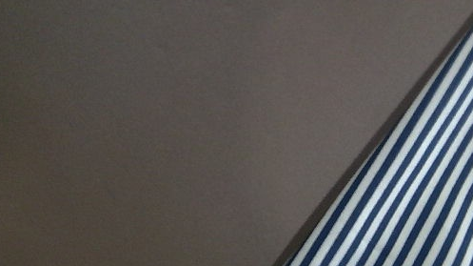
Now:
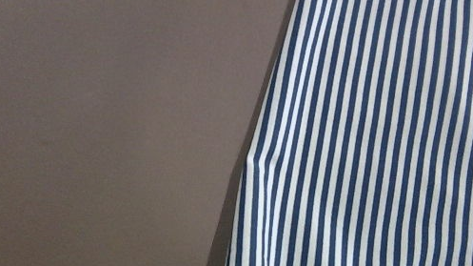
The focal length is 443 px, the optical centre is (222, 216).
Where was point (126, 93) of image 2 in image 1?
[267, 24]
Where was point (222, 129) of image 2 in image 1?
[359, 100]
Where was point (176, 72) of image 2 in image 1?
[330, 21]
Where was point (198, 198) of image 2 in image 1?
[305, 166]
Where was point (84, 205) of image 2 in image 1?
[179, 127]
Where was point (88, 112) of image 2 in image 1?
[219, 30]
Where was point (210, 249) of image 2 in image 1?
[299, 226]
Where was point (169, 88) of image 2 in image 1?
[317, 35]
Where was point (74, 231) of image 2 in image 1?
[159, 151]
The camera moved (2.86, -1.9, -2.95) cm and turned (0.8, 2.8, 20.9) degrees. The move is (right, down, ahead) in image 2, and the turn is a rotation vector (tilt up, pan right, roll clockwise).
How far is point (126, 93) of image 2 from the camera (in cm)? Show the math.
Same point in image 1: (267, 24)
Lens distortion: small
Corrected for the turn = (267, 24) rotated by (-0.8, -2.8, -20.9) degrees = (176, 32)
Disparity in y = 32 - 93 = -61 px
Pixels from centre = 32 - 216 = -184 px
Depth = (focal length * move down - pixels from centre * move ahead) / disparity = (443 * (-1.9) - (-184) * (-2.95)) / (-61) = (-841.7 - 542.8) / (-61) = -1384.5 / (-61) = 22.7 cm
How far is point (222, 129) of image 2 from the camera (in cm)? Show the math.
Same point in image 1: (359, 100)
Lens distortion: small
Corrected for the turn = (359, 100) rotated by (-0.8, -2.8, -20.9) degrees = (287, 71)
Disparity in x = 287 - 222 = 65 px
Pixels from centre = 287 - 222 = 65 px
Depth = (focal length * move right - pixels from centre * move ahead) / disparity = (443 * 2.86 - 65 * (-2.95)) / 65 = (1266.98 - (-191.75)) / 65 = 1458.73 / 65 = 22.4 cm
